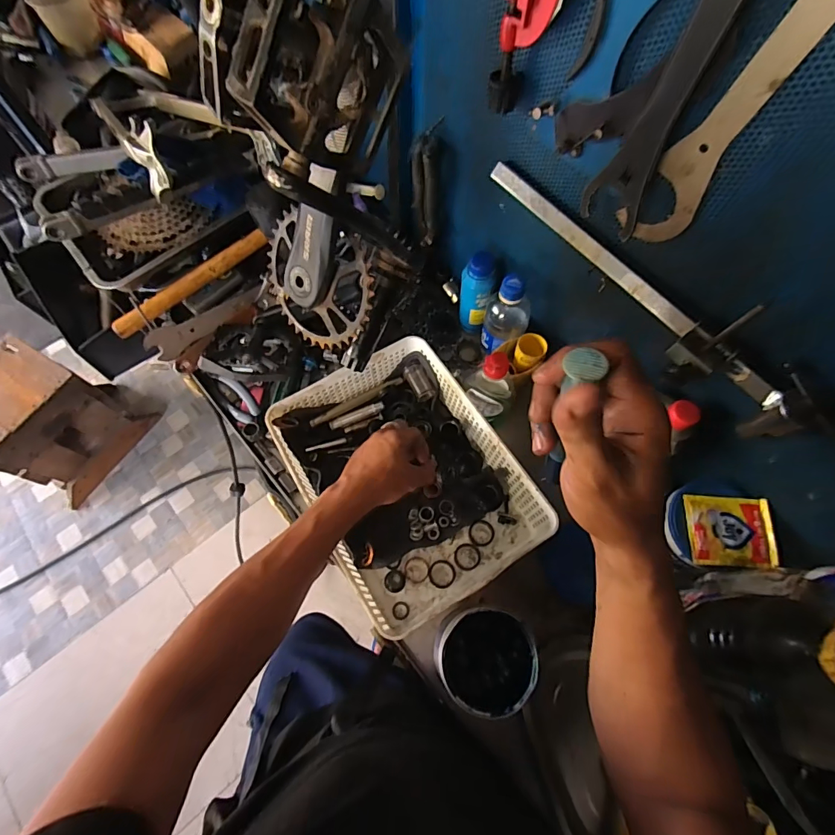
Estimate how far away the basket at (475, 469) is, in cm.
58.1
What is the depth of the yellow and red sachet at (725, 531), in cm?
50.4
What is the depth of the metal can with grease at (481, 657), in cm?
48.4
